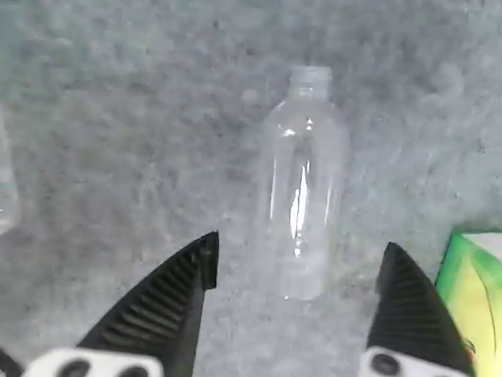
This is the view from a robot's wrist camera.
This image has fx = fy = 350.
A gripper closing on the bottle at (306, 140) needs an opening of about 50 mm.
